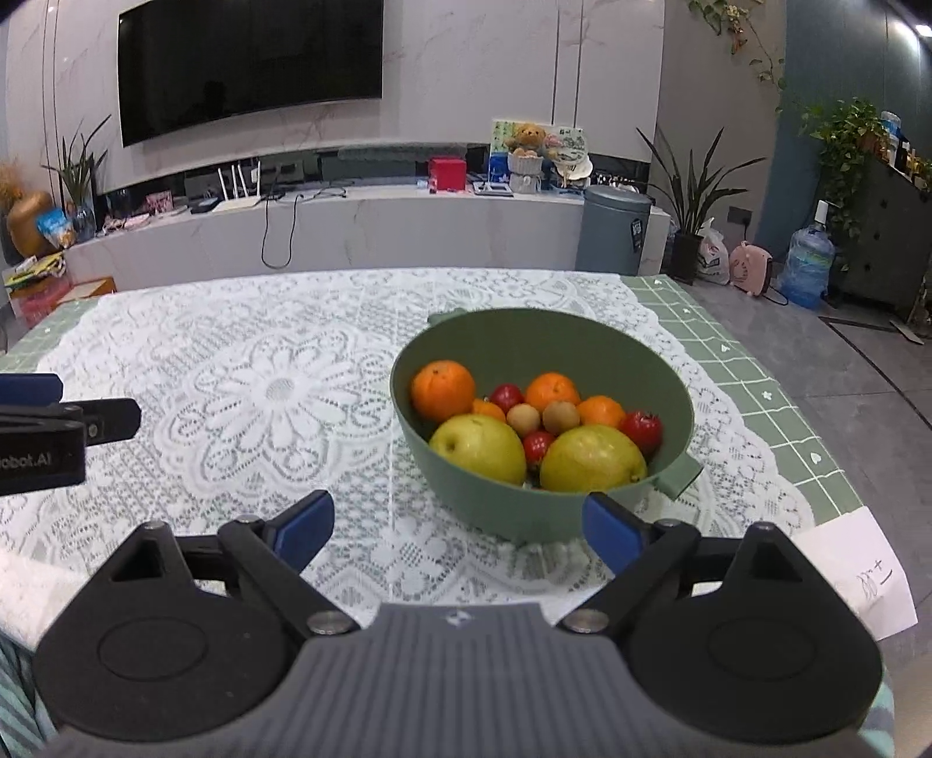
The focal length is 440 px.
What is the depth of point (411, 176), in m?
1.75
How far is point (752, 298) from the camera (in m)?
1.75
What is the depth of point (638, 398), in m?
0.32
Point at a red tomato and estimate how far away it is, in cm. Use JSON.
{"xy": [642, 427], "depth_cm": 27.8}
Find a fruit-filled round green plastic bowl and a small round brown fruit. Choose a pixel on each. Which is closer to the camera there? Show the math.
Fruit-filled round green plastic bowl: pixel (502, 346), depth ~ 35.7 cm
Small round brown fruit: pixel (561, 417), depth ~ 30.9 cm
Comparison: 30.9 < 35.7
Closer to the camera: small round brown fruit
